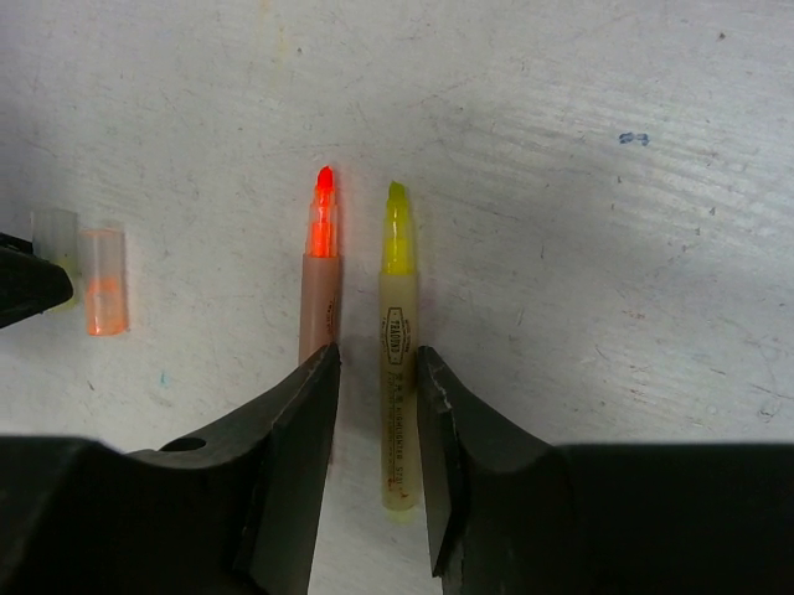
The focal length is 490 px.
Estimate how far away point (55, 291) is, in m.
0.172
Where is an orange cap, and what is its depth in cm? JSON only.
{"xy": [106, 279], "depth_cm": 17.7}
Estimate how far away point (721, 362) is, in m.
0.124
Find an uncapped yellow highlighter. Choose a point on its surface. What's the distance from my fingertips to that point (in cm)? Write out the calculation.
Where the fingertips would meet: pixel (376, 358), depth ≈ 14.9 cm
Uncapped yellow highlighter: pixel (397, 348), depth ≈ 14.5 cm
Forward = object depth − fingertip depth = 14.5 − 14.9 = -0.4 cm
Right of the fingertips ≈ 0.6 cm
Down from the fingertips ≈ -0.3 cm
Distance = √(forward² + right² + down²) = √((-0.4)² + 0.6² + (-0.3)²) = 0.8 cm
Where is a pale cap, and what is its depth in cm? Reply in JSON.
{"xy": [55, 236], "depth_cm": 18.9}
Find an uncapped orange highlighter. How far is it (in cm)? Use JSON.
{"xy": [319, 267], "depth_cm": 14.5}
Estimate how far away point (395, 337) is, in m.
0.145
